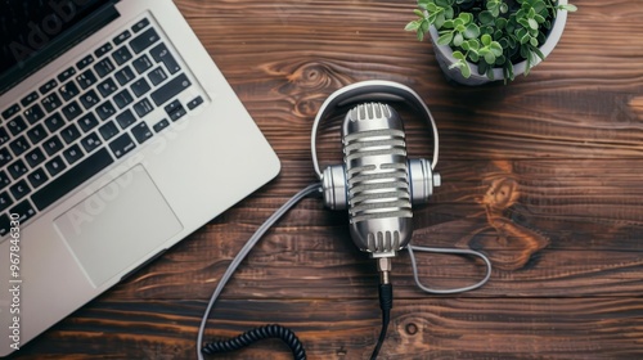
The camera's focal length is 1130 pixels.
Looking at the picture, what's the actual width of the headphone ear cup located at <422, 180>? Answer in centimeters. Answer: About 3.1 centimeters across.
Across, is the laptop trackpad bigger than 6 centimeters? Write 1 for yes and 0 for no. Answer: 1
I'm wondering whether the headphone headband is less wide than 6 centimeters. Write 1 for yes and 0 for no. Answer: 0
